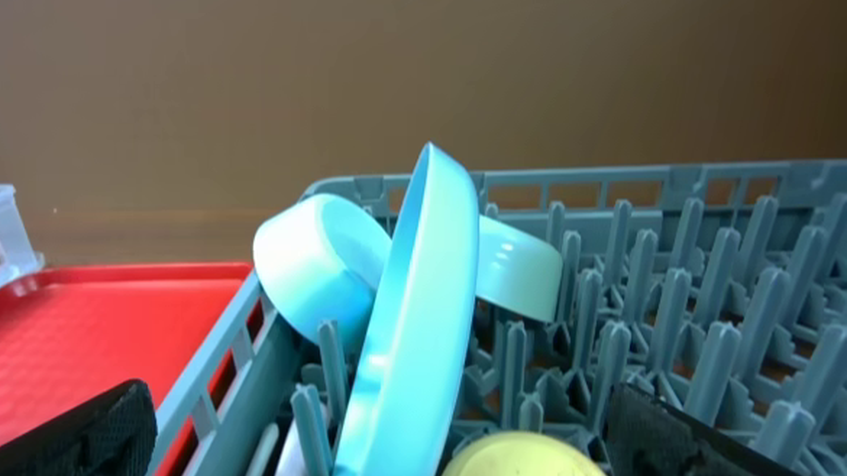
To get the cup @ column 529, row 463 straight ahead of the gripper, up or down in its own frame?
down
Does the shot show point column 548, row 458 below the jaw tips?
yes
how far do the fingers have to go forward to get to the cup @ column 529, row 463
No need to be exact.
2 in
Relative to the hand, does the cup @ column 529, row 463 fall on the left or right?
right
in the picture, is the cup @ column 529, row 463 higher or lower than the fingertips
lower
